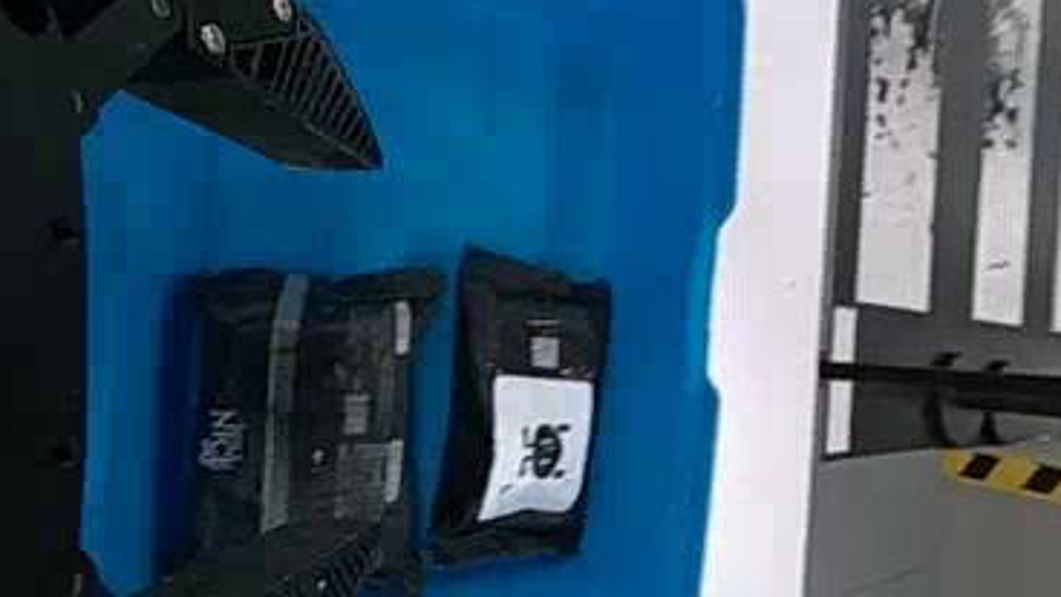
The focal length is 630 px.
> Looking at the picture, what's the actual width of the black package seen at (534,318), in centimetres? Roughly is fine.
Roughly 7 cm.
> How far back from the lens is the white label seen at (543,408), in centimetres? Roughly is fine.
Roughly 29 cm.
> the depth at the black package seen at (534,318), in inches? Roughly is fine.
Roughly 11 in.
